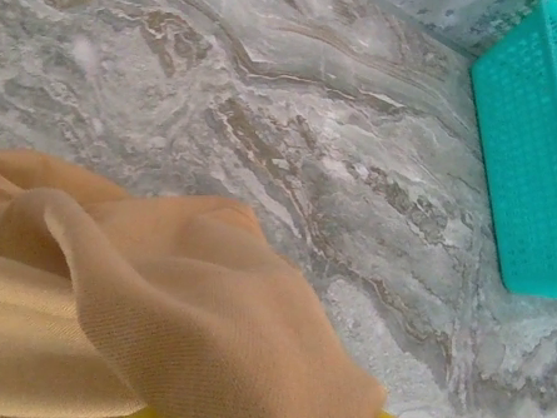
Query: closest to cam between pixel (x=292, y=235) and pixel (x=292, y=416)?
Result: pixel (x=292, y=416)
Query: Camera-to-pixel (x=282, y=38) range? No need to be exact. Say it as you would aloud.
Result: forty-one centimetres
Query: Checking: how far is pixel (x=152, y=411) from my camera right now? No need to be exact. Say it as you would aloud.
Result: seven centimetres
